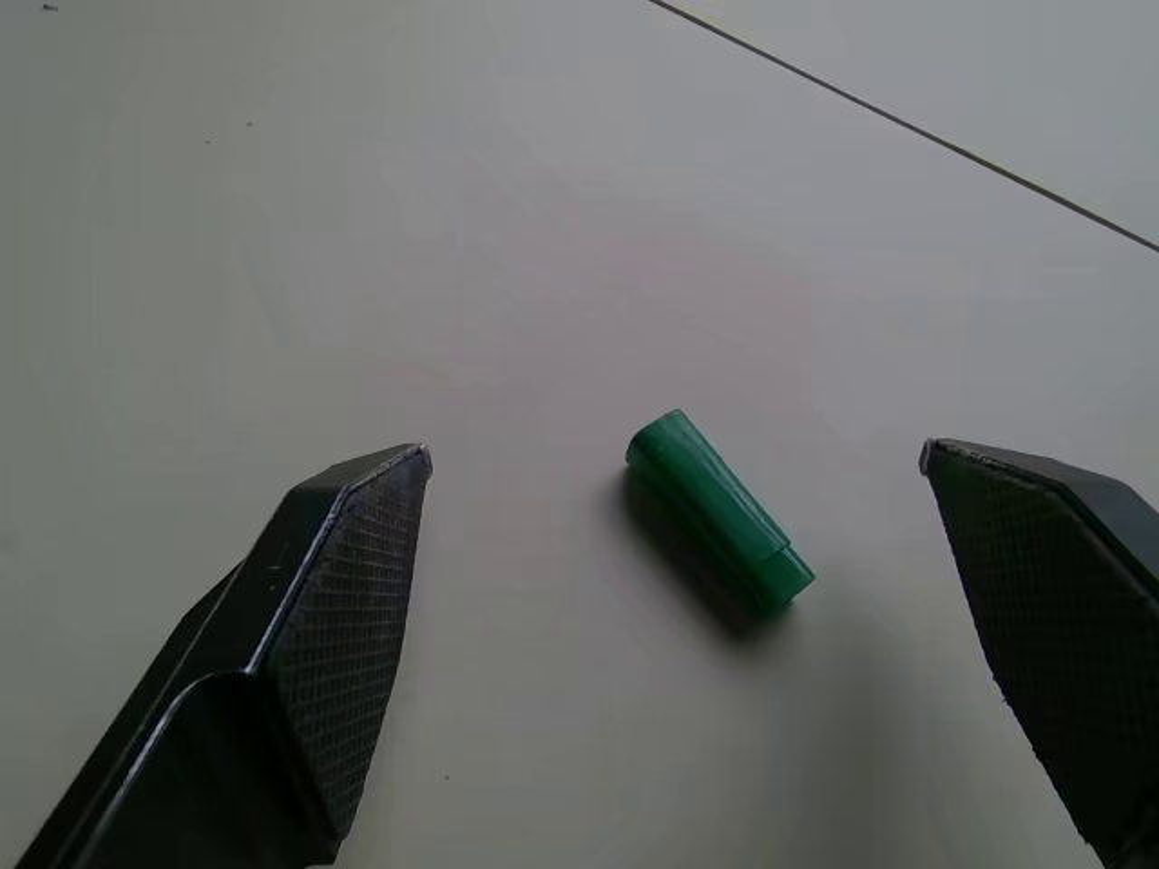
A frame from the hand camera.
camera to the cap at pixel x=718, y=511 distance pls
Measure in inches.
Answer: 4.0 inches
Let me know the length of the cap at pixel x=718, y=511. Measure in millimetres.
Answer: 32 millimetres
